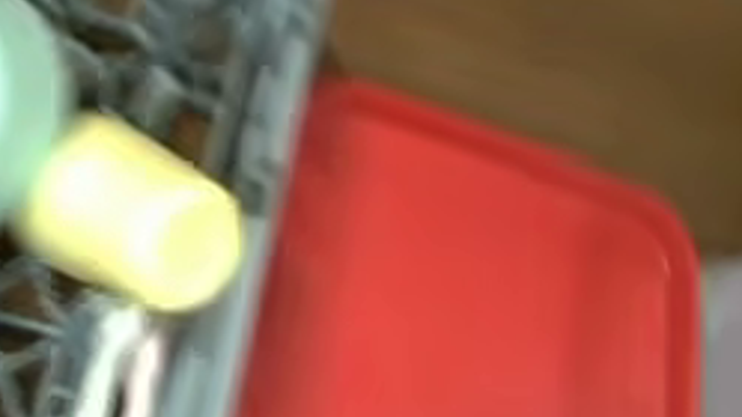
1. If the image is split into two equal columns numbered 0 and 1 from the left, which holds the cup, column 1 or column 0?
Column 0
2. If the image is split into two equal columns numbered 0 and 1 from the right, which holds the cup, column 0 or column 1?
Column 1
